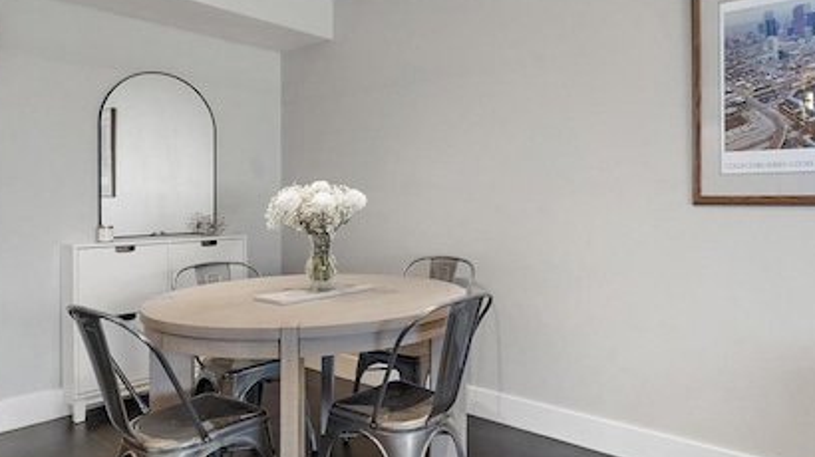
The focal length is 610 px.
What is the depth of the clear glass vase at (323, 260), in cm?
265.0
